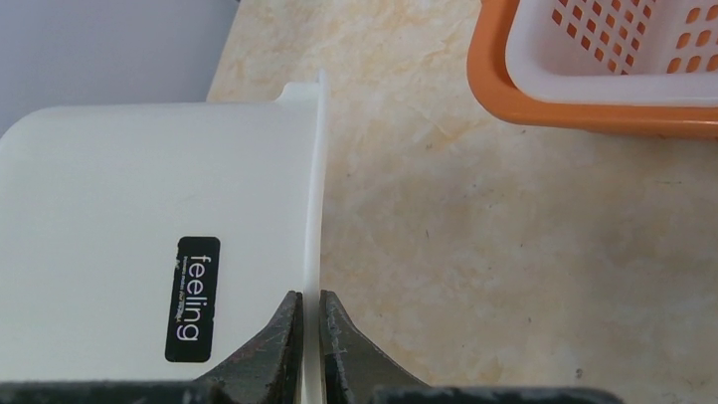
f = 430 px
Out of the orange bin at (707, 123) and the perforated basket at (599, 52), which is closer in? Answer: the orange bin
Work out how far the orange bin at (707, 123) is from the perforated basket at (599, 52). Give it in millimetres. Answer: 108 mm
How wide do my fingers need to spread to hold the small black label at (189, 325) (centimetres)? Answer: 1.6 cm
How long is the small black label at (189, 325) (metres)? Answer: 0.045 m
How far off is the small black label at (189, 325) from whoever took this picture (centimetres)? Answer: 15.2 cm
